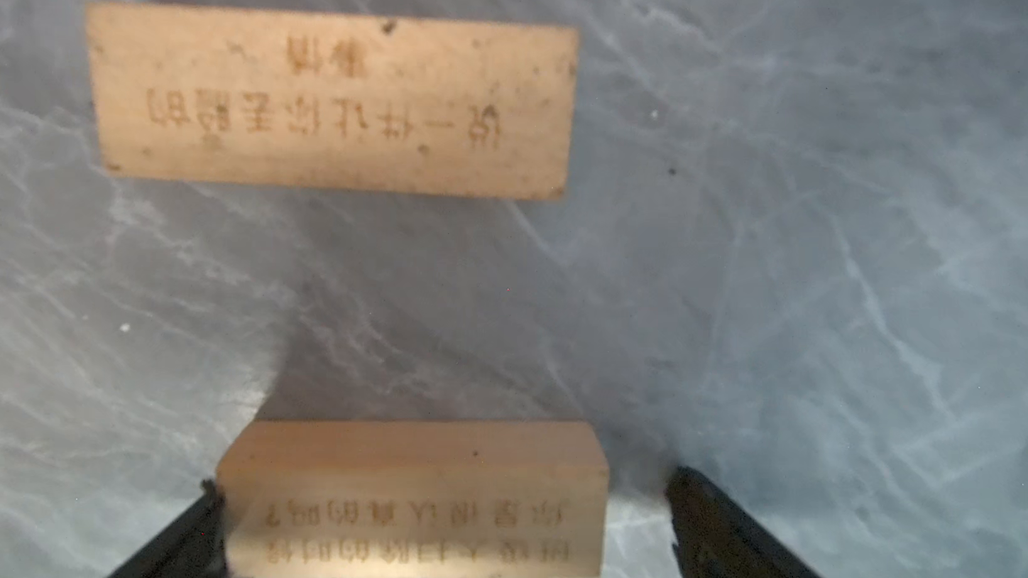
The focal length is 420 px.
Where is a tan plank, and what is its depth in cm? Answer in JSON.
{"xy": [420, 106], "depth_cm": 6.6}
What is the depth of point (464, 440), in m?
0.087
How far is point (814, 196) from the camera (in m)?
0.083
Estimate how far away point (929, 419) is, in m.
0.093
